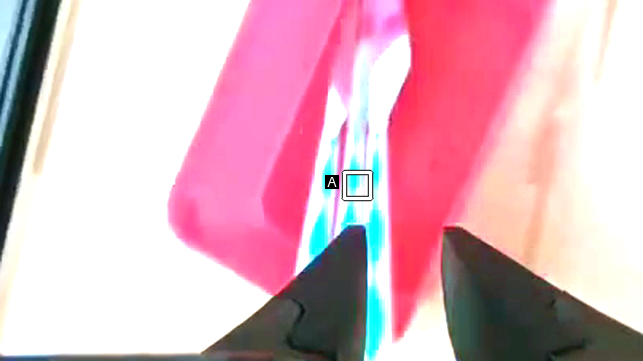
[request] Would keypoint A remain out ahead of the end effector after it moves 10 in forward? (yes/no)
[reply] No
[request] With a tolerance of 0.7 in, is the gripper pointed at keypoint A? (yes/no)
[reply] No
